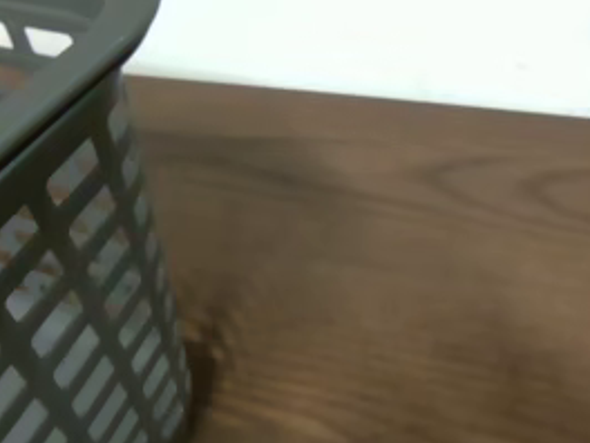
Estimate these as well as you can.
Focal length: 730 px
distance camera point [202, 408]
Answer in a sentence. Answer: The depth of point [202, 408] is 0.467m.
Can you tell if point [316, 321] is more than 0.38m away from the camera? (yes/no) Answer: Yes.
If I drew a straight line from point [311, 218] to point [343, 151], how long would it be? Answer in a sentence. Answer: The straight-line distance between point [311, 218] and point [343, 151] is 0.082m.
